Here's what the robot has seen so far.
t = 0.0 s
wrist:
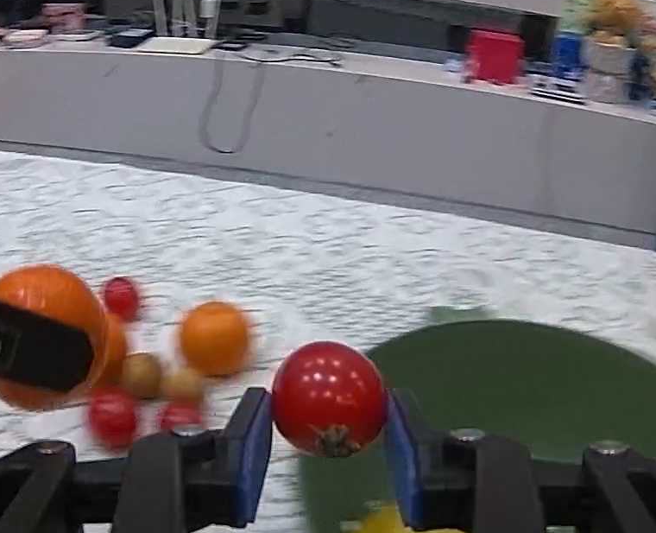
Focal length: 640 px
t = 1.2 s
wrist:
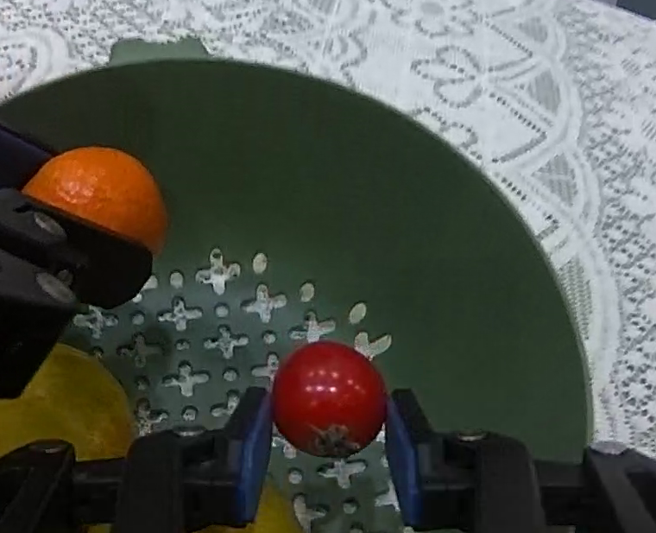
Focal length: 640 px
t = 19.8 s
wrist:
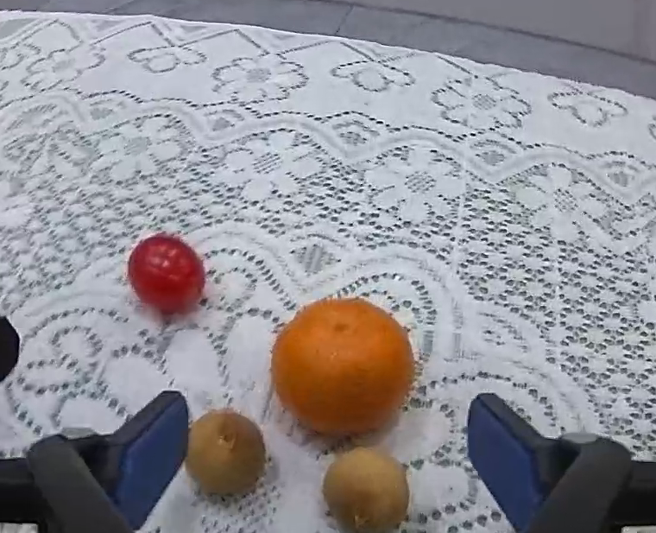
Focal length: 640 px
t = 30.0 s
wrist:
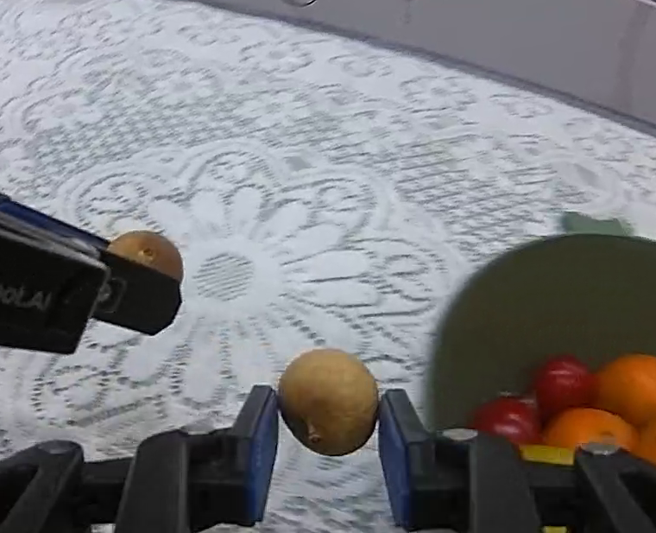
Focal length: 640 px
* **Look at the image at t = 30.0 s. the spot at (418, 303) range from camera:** 33.0 cm
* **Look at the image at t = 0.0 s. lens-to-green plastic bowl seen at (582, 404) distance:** 30.2 cm
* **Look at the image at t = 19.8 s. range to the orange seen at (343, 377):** 20.2 cm
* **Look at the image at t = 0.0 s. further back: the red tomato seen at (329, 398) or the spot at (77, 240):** the spot at (77, 240)
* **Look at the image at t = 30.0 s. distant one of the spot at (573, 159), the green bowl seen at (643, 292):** the spot at (573, 159)
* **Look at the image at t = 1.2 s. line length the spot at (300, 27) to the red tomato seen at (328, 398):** 27.3 cm
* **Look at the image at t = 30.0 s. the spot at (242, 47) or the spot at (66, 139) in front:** the spot at (66, 139)
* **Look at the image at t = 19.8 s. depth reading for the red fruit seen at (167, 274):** 24.7 cm
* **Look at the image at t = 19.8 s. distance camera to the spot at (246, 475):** 19.6 cm
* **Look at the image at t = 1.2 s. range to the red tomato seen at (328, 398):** 14.2 cm
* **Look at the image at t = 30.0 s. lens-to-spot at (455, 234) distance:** 37.8 cm
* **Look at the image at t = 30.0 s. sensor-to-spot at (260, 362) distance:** 29.0 cm
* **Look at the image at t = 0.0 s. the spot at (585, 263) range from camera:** 55.0 cm
